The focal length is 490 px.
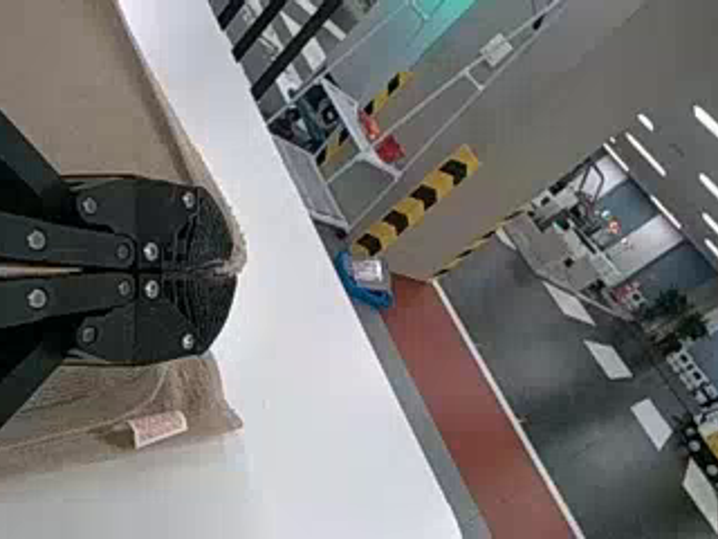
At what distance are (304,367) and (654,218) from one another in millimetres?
11387

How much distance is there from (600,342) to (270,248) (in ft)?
24.376

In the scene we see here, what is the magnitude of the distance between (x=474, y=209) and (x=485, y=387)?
41.18 inches

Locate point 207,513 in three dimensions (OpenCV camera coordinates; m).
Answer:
(-0.078, 0.126, 0.258)

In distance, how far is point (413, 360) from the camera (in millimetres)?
2366

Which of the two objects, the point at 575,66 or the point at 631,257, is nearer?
the point at 575,66

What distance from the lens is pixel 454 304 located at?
11.011 ft

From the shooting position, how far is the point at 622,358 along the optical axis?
7615mm

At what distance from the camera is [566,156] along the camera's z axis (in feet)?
8.201

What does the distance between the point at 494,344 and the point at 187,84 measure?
3196mm

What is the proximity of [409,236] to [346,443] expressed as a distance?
2.217 metres

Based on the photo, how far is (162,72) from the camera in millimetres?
524

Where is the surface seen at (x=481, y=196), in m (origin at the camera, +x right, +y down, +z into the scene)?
(0.640, -0.380, 2.493)

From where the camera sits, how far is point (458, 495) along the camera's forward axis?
74.75 inches

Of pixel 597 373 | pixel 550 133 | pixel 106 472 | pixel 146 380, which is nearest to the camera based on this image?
pixel 106 472

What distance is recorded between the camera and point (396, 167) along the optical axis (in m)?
2.341

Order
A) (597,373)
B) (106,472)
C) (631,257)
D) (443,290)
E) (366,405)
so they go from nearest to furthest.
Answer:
1. (106,472)
2. (366,405)
3. (443,290)
4. (597,373)
5. (631,257)

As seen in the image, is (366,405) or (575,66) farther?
(575,66)

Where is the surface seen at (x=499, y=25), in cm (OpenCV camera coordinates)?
(65.9, -114.2, 221.9)

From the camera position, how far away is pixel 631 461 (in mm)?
4149

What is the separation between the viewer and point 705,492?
224.17 inches

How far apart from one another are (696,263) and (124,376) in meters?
12.012

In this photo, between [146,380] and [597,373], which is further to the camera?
[597,373]
